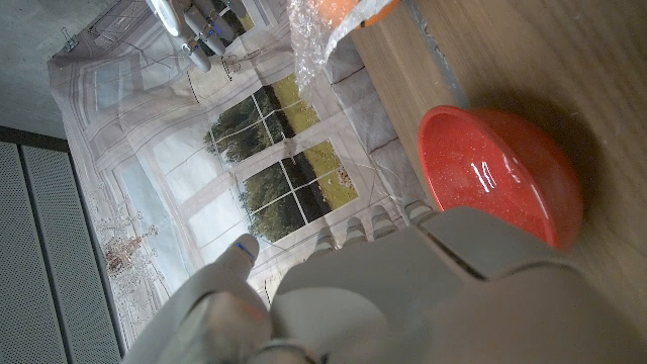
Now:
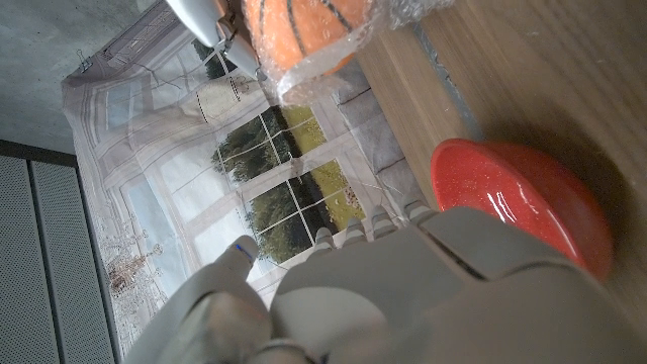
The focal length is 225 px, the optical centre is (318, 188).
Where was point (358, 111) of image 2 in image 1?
[351, 91]
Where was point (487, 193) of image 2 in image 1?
[473, 165]
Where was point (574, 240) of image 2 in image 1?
[544, 196]
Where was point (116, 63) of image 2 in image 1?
[103, 41]
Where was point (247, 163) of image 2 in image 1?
[239, 143]
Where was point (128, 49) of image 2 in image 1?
[115, 26]
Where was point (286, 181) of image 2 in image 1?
[279, 161]
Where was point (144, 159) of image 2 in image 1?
[135, 140]
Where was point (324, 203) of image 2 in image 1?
[317, 183]
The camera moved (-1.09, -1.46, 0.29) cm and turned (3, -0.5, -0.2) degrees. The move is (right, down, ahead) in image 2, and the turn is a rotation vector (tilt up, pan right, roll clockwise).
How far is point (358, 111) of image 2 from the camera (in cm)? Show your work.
Same point in image 1: (351, 91)
Lens distortion: small, but non-square pixels can throw off triangulation
Depth ~ 53.7 cm
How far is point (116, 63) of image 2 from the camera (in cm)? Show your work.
Same point in image 1: (103, 41)
Lens distortion: small, but non-square pixels can throw off triangulation
Depth ~ 75.1 cm
